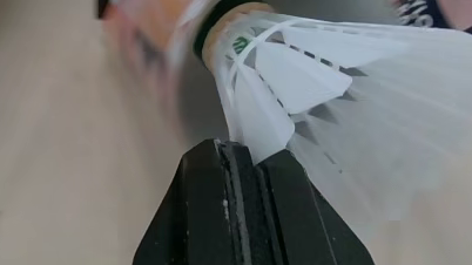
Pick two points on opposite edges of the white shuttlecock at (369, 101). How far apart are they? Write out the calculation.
Real size ≈ 6.7 cm
Endpoints: (246, 15), (448, 156)
Size in the image = sqrt((448 - 246)^2 + (156 - 15)^2) = 246 px
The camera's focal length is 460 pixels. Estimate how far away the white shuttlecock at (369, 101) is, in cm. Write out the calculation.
Depth = focal length * real size / size in the image = 460 * 6.7 / 246 = 12.5 cm
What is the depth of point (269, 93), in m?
0.109
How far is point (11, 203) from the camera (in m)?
0.185
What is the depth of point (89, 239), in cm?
19.6
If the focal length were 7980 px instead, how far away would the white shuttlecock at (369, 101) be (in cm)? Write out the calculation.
Depth = focal length * real size / size in the image = 7980 * 6.7 / 246 = 217.3 cm
